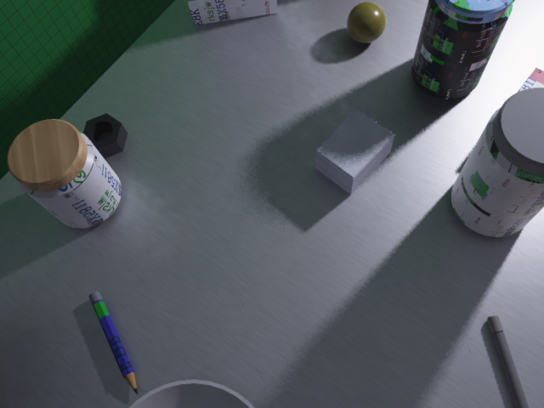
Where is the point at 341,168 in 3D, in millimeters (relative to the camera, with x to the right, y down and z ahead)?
(64, -33, 478)

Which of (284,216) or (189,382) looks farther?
(284,216)

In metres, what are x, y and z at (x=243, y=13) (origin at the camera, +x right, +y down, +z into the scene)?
(-0.033, -0.223, 0.602)

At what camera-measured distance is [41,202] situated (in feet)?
1.501

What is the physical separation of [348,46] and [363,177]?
0.567ft

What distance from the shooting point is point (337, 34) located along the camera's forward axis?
0.589 metres

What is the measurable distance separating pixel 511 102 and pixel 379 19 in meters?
0.217

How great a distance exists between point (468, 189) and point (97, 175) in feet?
1.073

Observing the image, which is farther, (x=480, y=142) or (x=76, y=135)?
(x=76, y=135)

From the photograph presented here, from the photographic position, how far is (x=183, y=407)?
1.402 ft

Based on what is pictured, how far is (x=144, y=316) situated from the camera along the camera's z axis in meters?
0.473

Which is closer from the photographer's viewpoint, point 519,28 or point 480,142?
point 480,142

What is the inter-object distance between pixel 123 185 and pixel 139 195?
2.2 centimetres

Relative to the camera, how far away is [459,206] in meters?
0.470

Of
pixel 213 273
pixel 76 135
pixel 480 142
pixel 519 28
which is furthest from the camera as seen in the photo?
pixel 519 28

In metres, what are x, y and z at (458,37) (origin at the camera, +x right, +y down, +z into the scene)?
(0.165, -0.147, 0.456)

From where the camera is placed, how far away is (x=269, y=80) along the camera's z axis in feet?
1.871

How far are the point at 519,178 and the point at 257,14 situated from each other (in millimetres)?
368

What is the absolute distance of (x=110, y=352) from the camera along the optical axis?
1.515 ft

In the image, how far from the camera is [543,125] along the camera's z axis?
1.206ft

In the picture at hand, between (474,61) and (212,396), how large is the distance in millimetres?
382

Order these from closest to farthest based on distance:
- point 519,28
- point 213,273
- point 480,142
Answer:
point 480,142 → point 213,273 → point 519,28

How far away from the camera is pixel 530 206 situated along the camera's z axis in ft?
1.341
